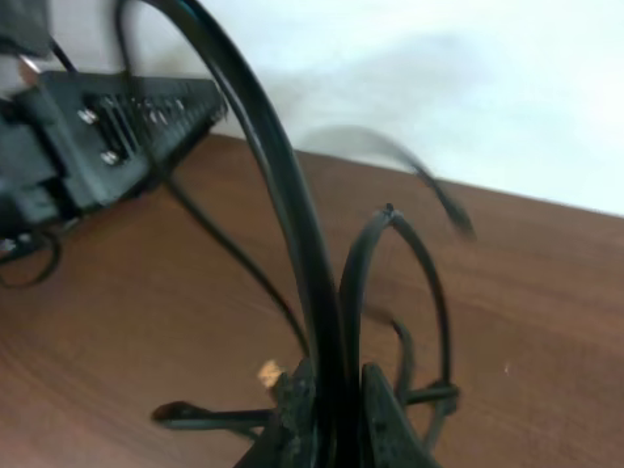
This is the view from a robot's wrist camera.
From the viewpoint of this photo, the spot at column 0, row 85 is 22 cm away.
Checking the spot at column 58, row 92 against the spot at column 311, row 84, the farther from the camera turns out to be the spot at column 311, row 84.
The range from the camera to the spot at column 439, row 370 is 41 cm.
